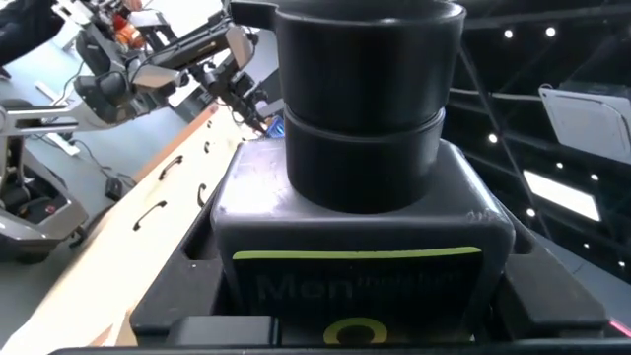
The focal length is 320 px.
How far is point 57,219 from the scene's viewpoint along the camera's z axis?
1103 millimetres

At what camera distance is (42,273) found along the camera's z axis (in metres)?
1.26

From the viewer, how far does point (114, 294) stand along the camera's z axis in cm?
68.9

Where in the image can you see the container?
(365, 197)

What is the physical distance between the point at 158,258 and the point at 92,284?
0.36 metres

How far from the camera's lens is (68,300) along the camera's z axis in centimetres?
90.4

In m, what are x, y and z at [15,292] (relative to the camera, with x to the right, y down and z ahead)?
(-1.147, 0.453, 1.217)

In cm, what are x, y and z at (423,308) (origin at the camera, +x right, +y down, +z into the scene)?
(2.7, 3.2, 7.7)

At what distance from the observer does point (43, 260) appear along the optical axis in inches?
48.96

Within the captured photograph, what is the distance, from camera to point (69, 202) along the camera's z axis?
1.16 m

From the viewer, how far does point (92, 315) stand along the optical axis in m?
0.68

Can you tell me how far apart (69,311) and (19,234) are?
0.37 meters

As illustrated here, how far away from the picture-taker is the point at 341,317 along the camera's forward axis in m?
0.08
